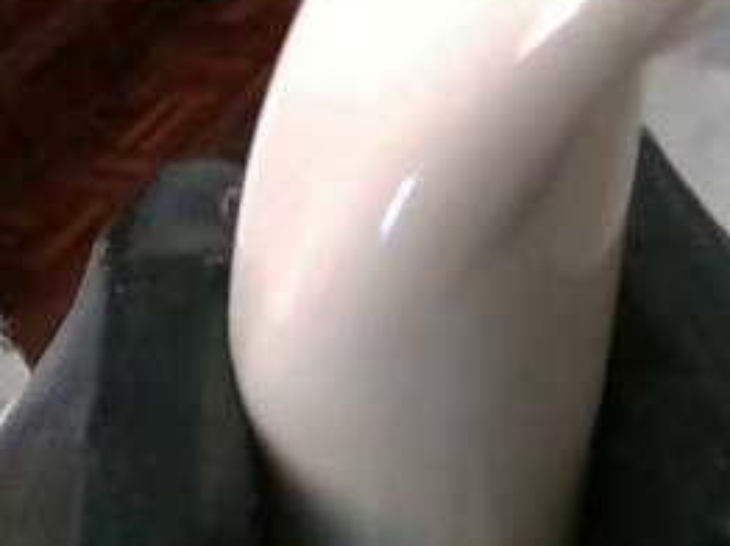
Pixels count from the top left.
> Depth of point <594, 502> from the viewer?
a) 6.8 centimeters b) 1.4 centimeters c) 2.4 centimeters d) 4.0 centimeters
a) 6.8 centimeters
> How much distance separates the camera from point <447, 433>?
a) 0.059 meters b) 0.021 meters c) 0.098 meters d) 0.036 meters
a) 0.059 meters
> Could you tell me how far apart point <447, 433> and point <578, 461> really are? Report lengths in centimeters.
1.0 centimeters
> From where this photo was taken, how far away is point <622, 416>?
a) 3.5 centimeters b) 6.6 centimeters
b) 6.6 centimeters
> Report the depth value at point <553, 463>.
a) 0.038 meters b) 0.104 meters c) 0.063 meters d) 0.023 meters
c) 0.063 meters
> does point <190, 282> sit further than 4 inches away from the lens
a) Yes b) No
b) No
